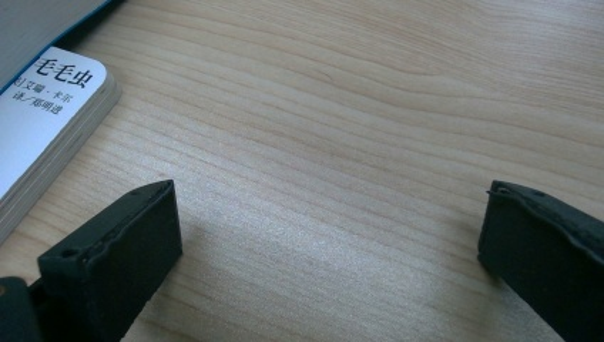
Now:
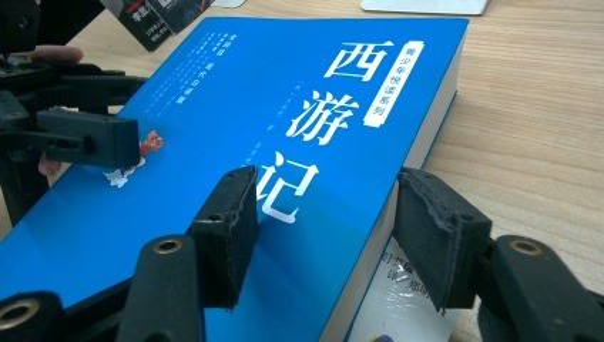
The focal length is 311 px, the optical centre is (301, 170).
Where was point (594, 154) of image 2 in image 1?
[242, 15]
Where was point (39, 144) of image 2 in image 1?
out of view
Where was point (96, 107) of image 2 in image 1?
out of view
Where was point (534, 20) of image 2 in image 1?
out of view
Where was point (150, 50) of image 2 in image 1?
out of view
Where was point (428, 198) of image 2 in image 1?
on the gripper
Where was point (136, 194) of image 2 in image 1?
out of view
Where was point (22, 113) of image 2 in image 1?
out of view
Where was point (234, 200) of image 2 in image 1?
on the gripper
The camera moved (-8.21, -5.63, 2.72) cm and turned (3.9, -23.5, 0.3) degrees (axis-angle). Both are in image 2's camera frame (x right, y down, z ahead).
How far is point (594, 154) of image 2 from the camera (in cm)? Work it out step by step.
In image 1: (242, 15)
Lens distortion: small
Corrected for the turn = (242, 15) rotated by (-3.9, 23.5, -0.3) degrees = (371, 40)
Disparity in x = 371 - 594 = -223 px
Pixels from centre = 371 - 301 = 70 px
Depth = (focal length * move right - pixels from centre * move ahead) / disparity = (311 * (-8.21) - 70 * 2.72) / (-223) = (-2553.31 - 190.4) / (-223) = -2743.71 / (-223) = 12.3 cm
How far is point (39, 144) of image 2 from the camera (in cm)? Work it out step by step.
In image 1: out of view, so can't triangulate
Depth by eye ~ 13.3 cm
